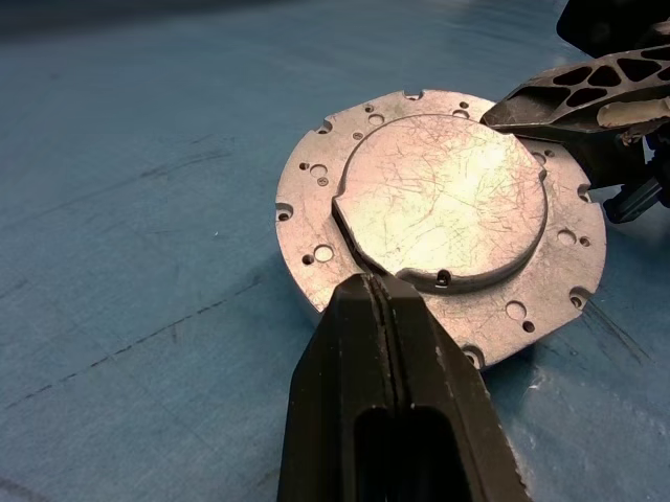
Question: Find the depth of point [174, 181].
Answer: That's 0.192 m.

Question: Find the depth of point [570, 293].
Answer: That's 0.110 m.

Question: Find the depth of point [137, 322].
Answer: That's 0.131 m.

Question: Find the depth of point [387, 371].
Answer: That's 0.065 m.

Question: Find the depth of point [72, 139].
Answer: That's 0.213 m.

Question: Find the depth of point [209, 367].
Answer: That's 0.121 m.

